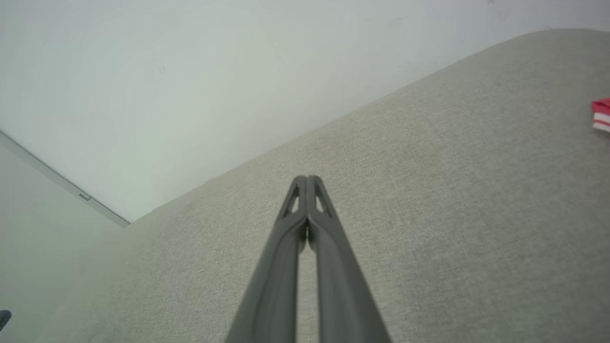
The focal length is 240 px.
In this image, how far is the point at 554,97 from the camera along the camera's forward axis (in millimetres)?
217

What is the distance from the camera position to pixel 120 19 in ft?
1.736

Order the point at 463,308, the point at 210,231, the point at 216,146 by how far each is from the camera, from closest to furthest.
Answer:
the point at 463,308 → the point at 210,231 → the point at 216,146

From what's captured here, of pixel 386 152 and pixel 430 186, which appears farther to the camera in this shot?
pixel 386 152

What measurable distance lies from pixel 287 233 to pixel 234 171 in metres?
0.459

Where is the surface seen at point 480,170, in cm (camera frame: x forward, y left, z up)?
(20.1, -15.5, 0.0)

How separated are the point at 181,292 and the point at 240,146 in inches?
18.97

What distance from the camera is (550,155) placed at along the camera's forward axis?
179 mm

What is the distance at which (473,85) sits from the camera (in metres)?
0.296

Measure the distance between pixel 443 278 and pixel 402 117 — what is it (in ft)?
0.729

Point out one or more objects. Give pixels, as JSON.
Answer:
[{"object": "garment", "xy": [602, 114]}]

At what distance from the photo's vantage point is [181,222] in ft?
1.419

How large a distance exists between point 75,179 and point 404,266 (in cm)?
115.3

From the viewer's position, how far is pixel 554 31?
0.327 m

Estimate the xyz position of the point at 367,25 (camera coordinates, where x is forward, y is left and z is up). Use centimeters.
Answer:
(50.9, -14.1, 32.0)

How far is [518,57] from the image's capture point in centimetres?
29.9

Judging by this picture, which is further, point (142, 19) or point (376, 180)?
point (142, 19)

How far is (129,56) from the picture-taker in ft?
1.897
